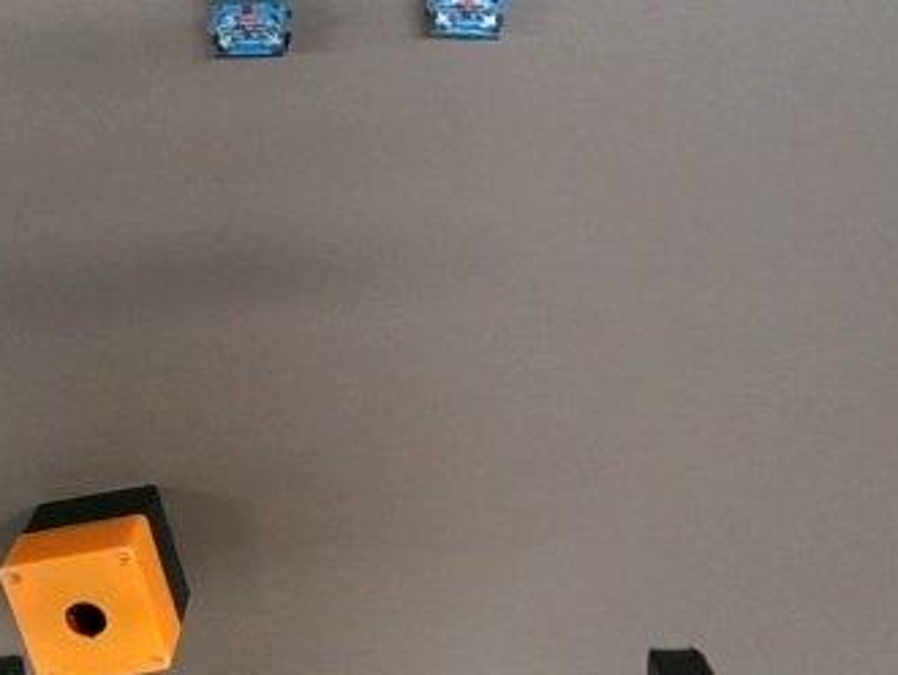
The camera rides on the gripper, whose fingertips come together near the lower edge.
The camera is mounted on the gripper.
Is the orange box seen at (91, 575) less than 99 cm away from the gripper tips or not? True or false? True.
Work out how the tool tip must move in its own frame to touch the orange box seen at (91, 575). 15.0 cm left, 13.3 cm down, 36.8 cm forward.
